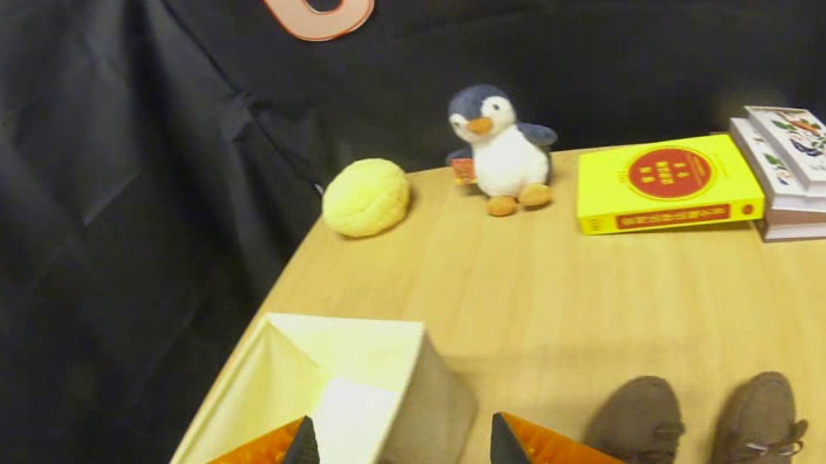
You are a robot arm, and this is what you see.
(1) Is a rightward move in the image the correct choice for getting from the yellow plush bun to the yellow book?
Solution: yes
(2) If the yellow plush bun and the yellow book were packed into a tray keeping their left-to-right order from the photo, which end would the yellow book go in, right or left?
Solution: right
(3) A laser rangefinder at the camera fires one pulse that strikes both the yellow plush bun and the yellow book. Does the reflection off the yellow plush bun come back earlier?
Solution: no
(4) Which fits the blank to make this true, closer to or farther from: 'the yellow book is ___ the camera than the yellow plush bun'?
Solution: closer to
